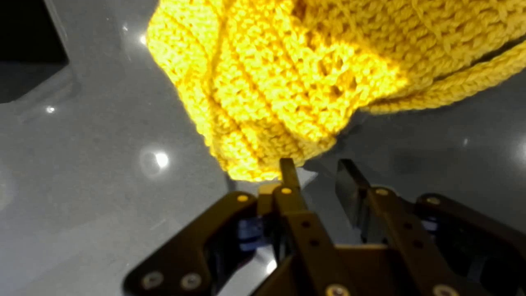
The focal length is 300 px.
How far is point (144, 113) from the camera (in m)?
0.249
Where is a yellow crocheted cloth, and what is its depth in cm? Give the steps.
Position in the image: (274, 64)
Edges: (178, 90), (481, 90)
Size in the image = 481 - 178 = 303 px
Real size ~ 16.9 cm
Depth = focal length * real size / size in the image = 300 * 16.9 / 303 = 16.7 cm
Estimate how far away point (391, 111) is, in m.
0.165
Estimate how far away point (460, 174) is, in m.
0.175
